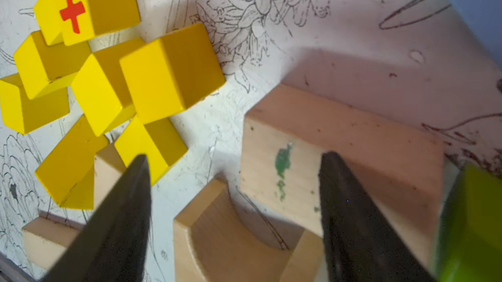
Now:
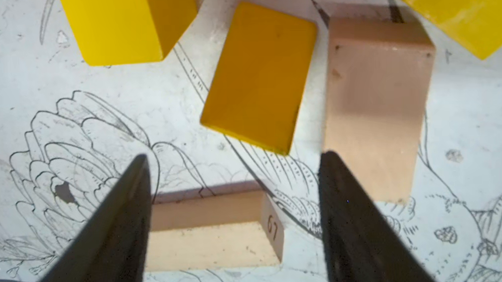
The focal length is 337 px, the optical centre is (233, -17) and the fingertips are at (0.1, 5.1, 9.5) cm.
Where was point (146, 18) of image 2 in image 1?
[21, 113]
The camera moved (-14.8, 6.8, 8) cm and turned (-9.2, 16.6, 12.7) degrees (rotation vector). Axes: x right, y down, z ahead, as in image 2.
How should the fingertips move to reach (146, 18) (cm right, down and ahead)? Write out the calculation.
Match in image 1: (21, 113)
Lens distortion: small
Without the rotation = (21, 113) rotated by (9.2, -16.6, -12.7) degrees = (-89, 140)
Shift in x = -89 - 146 = -235 px
Pixels from centre = -89 - 233 = -322 px
Depth = (focal length · move right - pixels from centre · move ahead) / shift = (337 · (-14.8) - (-322) · 8) / (-235) = (-4987.6 - (-2576)) / (-235) = -2411.6 / (-235) = 10.3 cm
Right of the camera = (x - centre x) · depth / focal length = (146 - 233) · 10.3 / 337 = -2.7 cm
Down from the camera = (y - centre y) · depth / focal length = (18 - (-17)) · 10.3 / 337 = 1.1 cm
Offset = (right, down, depth) - fingertips = (-2.7, 1.1, 10.3) - (0.1, 5.1, 9.5) = (-2.8, -4.0, 0.8) cm
Would the fingertips close on that exact spot? no
